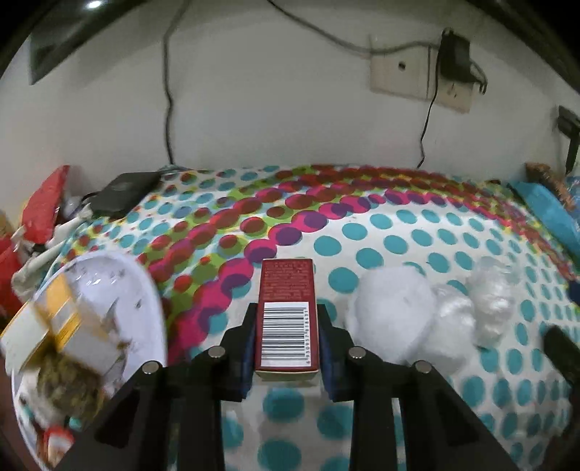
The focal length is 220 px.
For a two-finger grasp, how wide is the small red carton, in cm? Digits only.
=> 2.9
dist the polka-dot cloth at (398, 238) to the small red carton at (286, 319), in cm? Digits only.
=> 14.9
Need depth of the white wad from the camera. Use cm. Digits only.
=> 10.6
Do you think the polka-dot cloth or the small red carton is closer to the camera?
=> small red carton
Say how far the white wad at (392, 308) is from the white plate at (144, 290). Use cm. Digits only.
=> 16.7
